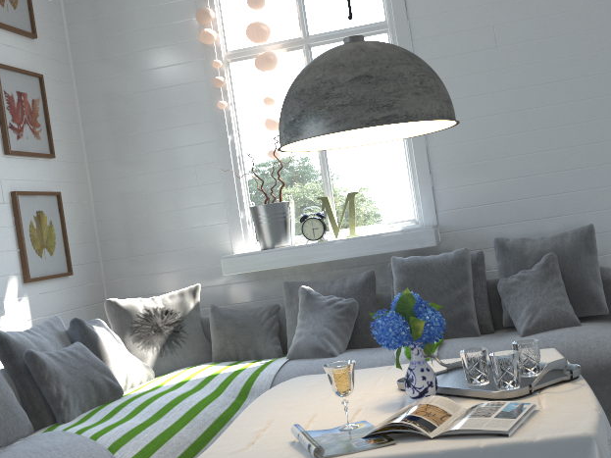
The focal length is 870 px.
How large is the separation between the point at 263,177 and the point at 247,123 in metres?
0.41

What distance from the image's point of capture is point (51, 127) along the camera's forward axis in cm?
614

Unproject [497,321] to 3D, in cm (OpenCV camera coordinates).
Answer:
(121, 58, 542)

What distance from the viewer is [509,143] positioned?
5800 millimetres

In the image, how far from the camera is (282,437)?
8.60 feet

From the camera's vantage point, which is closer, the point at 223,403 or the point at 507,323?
the point at 223,403

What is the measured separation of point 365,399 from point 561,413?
0.79 m

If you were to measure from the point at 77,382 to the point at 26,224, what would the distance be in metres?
1.45

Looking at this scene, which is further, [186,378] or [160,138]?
[160,138]

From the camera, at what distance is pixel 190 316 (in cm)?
591

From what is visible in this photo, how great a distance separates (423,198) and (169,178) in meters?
1.86

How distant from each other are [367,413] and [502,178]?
3.39 meters

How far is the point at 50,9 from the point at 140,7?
2.10 feet

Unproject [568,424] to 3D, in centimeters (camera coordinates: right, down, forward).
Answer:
(69, 51, 225)

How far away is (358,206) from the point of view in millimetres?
6134

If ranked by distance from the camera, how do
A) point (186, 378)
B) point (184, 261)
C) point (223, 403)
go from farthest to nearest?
1. point (184, 261)
2. point (186, 378)
3. point (223, 403)

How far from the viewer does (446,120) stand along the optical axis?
8.72ft

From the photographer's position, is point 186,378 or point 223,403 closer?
point 223,403

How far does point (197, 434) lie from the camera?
13.8 feet

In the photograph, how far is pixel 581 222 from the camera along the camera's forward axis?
5709 millimetres

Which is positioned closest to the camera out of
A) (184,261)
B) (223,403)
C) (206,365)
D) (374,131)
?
(374,131)

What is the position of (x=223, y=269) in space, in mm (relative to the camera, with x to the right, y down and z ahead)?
(-564, 277, 6006)

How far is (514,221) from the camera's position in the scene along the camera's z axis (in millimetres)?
5811
